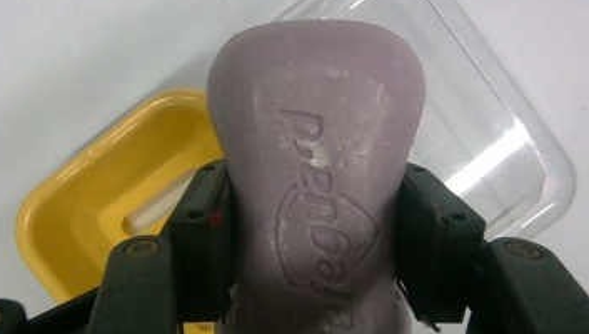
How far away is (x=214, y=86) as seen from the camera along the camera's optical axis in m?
0.084

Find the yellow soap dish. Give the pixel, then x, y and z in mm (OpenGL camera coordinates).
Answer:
(102, 202), at (-83, -16, -153)

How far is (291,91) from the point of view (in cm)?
7.8

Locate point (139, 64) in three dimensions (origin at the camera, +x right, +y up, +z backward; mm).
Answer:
(-69, 46, -160)

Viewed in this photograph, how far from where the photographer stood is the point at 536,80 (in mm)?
166

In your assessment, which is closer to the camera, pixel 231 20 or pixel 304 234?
pixel 304 234

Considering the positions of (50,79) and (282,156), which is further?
(50,79)

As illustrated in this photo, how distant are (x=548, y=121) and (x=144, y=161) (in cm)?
17.9

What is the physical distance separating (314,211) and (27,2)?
16.7 cm

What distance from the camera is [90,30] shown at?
6.22 inches

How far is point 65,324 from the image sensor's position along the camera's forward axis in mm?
63

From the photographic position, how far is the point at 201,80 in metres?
0.161

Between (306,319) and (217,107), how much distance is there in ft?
0.170

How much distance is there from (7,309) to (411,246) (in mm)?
77

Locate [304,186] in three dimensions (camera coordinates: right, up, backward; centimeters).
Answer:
(0.2, -0.4, -8.0)

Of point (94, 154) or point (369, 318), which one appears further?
point (94, 154)

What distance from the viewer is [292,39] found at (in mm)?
79

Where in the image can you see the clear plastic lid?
(458, 102)

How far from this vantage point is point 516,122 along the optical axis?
0.166m
